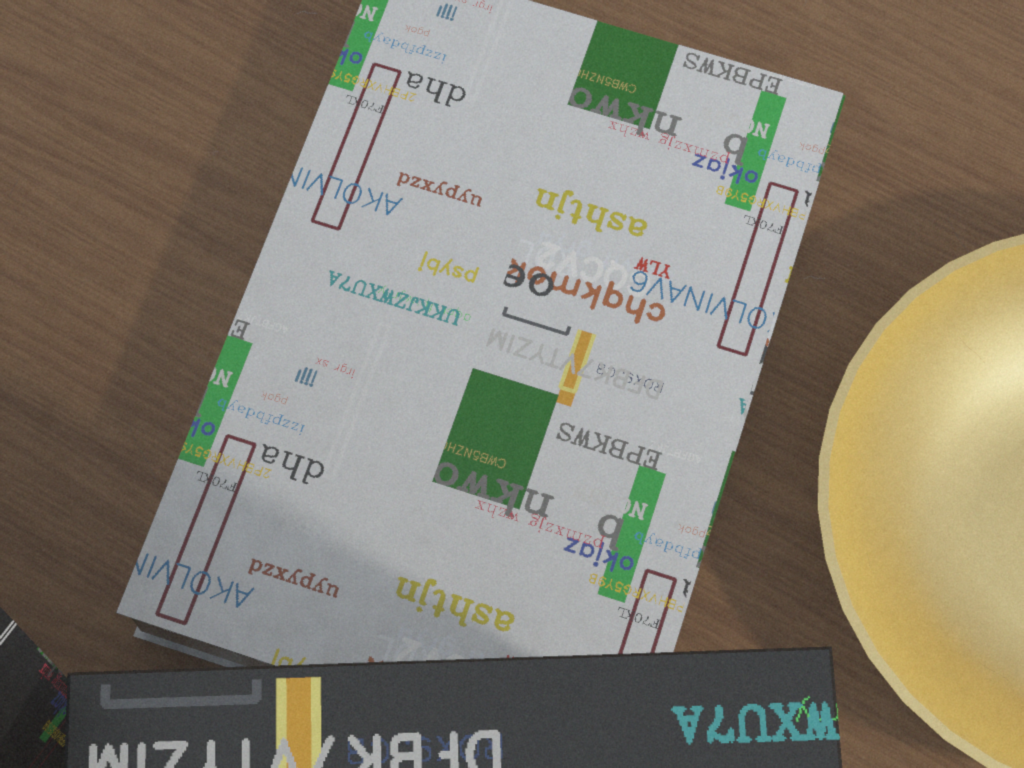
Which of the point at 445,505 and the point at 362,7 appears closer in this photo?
the point at 445,505

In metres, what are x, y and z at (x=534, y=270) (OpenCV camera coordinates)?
(0.007, -0.034, 0.636)

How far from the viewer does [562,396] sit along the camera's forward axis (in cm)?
62.3

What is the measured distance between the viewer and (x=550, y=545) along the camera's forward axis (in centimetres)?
60.8

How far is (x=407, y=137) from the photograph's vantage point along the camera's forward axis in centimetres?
65.0

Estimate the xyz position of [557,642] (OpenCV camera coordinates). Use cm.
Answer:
(1.3, 7.2, 59.9)

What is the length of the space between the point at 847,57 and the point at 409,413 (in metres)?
0.19

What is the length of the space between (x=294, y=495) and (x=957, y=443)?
0.656ft

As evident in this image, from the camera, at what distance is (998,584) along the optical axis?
0.63 metres

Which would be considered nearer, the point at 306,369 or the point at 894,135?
the point at 306,369

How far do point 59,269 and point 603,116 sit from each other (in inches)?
6.92

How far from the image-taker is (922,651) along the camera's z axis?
61.4 centimetres

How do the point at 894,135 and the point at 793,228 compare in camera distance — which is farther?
the point at 894,135

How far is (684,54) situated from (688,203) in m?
0.05

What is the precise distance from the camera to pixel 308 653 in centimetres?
59.7

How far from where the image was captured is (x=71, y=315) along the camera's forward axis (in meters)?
0.66

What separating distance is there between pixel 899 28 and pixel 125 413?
0.28 meters

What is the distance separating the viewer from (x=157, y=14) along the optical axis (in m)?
0.70

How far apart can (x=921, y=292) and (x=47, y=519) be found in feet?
0.88

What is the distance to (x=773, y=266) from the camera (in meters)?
0.64

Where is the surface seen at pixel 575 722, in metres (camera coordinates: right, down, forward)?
(0.012, 0.066, 0.420)
